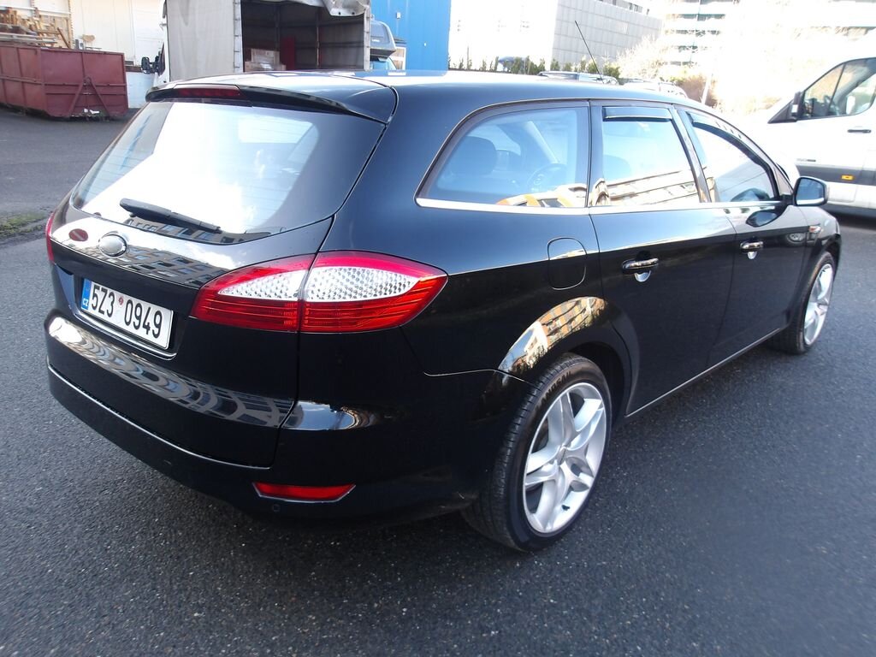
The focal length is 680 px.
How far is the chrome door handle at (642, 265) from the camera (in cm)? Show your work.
Edge pixels: (622, 268), (658, 264)
Actual size ≈ 12.0 cm
Size in the image = sqrt((658 - 622)^2 + (268 - 264)^2) = 36 px
Distance = focal length * actual size / size in the image = 680 * 12.0 / 36 = 226.7 cm
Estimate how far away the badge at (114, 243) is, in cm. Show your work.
Edge pixels: (98, 245), (127, 245)
Actual size ≈ 7.9 cm
Size in the image = 127 - 98 = 29 px
Distance = focal length * actual size / size in the image = 680 * 7.9 / 29 = 185.2 cm
